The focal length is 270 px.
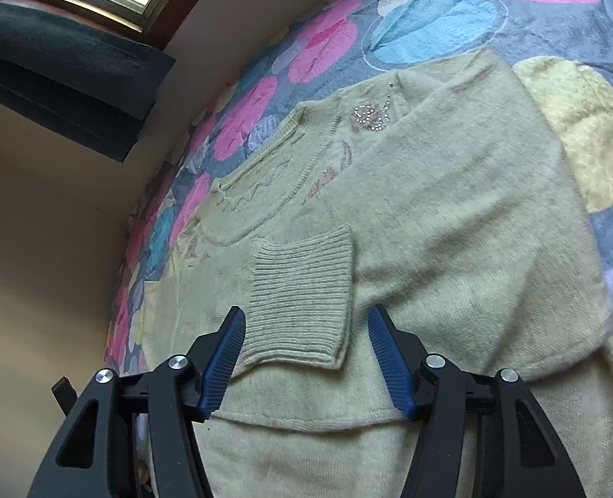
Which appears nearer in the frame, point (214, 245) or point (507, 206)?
point (507, 206)

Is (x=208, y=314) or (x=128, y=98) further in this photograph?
(x=128, y=98)

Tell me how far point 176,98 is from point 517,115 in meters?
0.766

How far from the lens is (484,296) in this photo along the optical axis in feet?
0.261

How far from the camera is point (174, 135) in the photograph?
69.4cm

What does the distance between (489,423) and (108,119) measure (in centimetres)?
81.7

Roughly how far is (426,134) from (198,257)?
0.262m

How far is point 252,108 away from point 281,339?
1.108ft

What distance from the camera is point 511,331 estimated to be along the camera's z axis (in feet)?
0.215

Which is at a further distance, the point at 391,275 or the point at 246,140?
the point at 246,140

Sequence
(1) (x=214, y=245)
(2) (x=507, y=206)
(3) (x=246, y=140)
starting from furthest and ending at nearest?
(3) (x=246, y=140) → (1) (x=214, y=245) → (2) (x=507, y=206)

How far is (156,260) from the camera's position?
1.499 ft

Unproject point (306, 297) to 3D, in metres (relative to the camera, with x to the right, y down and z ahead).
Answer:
(0.000, 0.026, 0.139)

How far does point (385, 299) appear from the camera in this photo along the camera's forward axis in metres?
0.112

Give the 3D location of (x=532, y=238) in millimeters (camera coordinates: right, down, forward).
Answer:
(82, -3, 70)

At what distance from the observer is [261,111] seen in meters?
0.317

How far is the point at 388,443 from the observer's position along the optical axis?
0.265ft

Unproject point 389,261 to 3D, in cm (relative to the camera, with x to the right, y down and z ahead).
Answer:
(3.8, 0.6, 11.7)

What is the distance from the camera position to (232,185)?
0.956ft

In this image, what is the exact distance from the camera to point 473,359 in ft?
0.243

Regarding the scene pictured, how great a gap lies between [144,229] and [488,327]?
2.599ft

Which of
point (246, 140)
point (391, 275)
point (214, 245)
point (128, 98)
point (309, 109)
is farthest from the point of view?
point (128, 98)
